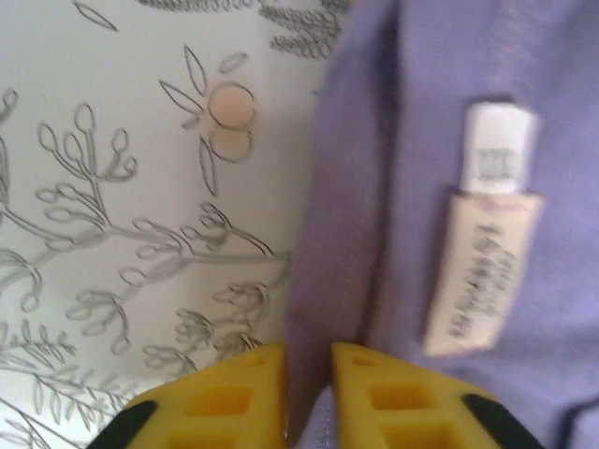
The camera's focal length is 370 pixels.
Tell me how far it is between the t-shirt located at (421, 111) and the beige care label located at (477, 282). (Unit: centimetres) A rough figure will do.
4 centimeters
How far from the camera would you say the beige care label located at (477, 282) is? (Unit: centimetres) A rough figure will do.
9 centimeters
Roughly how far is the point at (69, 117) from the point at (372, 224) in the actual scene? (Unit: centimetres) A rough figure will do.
7 centimeters
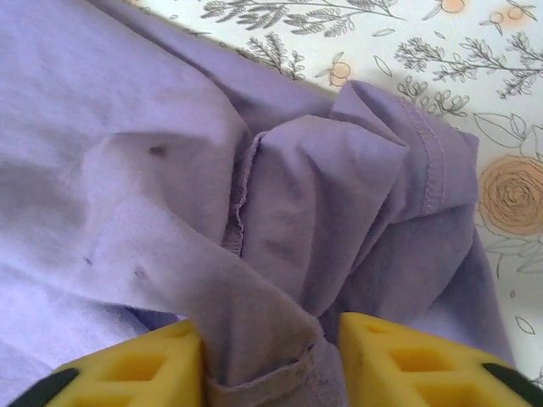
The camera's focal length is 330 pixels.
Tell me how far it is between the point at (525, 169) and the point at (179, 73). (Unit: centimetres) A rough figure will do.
18 centimeters
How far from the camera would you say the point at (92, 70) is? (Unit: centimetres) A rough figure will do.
17 centimeters
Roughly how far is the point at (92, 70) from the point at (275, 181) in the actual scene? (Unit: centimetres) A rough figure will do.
12 centimeters
